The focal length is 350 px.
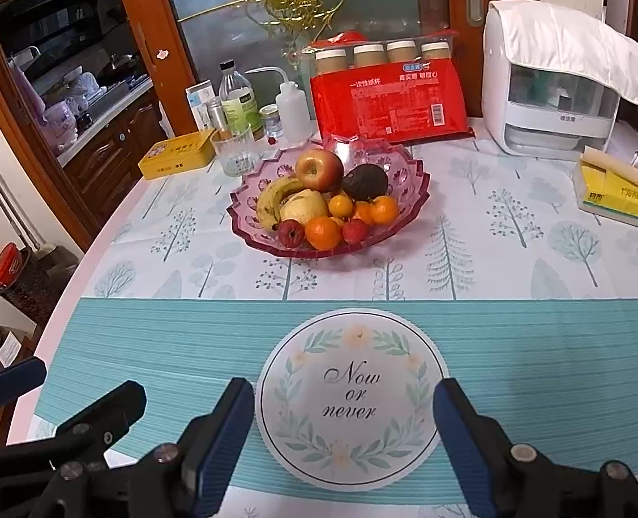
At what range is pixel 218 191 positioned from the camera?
0.638m

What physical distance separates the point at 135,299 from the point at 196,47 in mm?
612

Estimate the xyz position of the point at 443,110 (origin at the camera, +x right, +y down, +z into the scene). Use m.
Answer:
(0.226, -0.284, 0.577)

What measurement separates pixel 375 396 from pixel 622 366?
0.993 ft

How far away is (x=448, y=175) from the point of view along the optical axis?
1.801 ft

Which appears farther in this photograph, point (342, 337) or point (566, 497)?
point (342, 337)

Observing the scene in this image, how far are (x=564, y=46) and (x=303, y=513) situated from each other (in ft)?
2.360

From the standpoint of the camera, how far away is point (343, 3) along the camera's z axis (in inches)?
23.02

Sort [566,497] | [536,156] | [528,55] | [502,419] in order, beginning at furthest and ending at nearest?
[536,156], [528,55], [502,419], [566,497]

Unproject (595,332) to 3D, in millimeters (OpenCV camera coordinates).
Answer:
(330, 80, 310)

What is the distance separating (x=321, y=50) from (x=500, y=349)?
55.4cm

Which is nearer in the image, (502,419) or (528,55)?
(502,419)

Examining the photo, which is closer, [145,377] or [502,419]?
[502,419]

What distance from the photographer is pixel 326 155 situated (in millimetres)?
469

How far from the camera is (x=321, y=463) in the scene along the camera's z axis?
28.9 centimetres

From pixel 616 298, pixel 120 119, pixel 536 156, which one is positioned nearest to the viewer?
pixel 616 298

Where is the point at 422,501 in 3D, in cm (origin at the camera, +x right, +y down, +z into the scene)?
(9.1, 21.7, 24.5)

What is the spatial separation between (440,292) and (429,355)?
87 millimetres

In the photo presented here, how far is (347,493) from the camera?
10.42 inches

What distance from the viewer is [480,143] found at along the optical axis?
0.605m

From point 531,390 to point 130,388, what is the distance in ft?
1.160

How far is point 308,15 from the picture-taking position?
24.16 inches

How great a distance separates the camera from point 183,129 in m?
0.862
